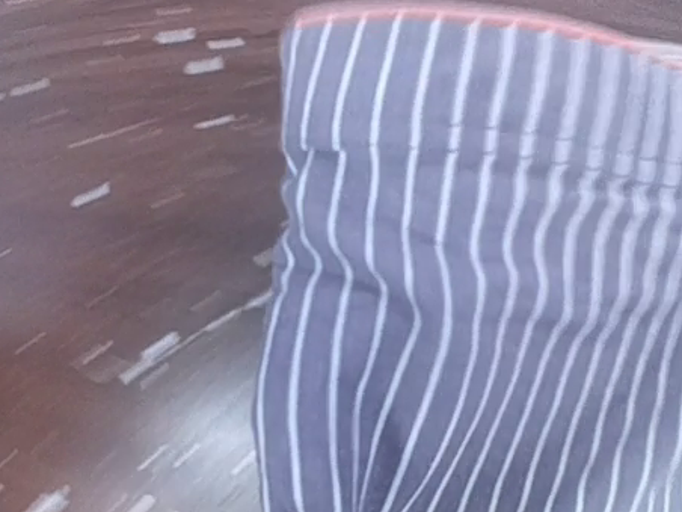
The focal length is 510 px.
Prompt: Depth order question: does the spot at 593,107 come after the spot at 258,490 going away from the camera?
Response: No.

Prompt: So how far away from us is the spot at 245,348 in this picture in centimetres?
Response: Approx. 11.8 centimeters.

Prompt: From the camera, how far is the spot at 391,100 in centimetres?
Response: Approx. 10.3 centimeters.

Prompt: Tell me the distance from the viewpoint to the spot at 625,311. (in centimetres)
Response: Approx. 9.5 centimeters.

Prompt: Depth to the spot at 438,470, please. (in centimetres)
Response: Approx. 10.1 centimeters.

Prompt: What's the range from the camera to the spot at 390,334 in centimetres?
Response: Approx. 10.4 centimeters.

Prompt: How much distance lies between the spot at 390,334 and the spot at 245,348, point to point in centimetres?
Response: Approx. 3.6 centimeters.

